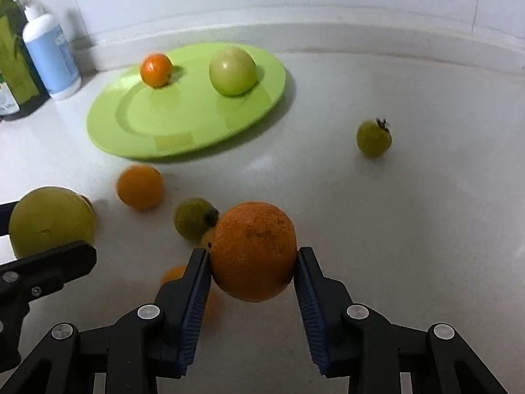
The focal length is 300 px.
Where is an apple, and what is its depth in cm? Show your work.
Pixel: (233, 70)
Endpoints: (214, 88), (251, 56)
Size in the image = sqrt((251 - 214)**2 + (88 - 56)**2) = 49 px
Physical size ~ 4.8 cm
Distance = focal length * physical size / size in the image = 300 * 4.8 / 49 = 29.4 cm
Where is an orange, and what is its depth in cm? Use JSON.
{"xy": [254, 239], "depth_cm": 10.5}
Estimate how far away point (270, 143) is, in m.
0.250
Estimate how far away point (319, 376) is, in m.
0.126
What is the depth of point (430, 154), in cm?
22.1
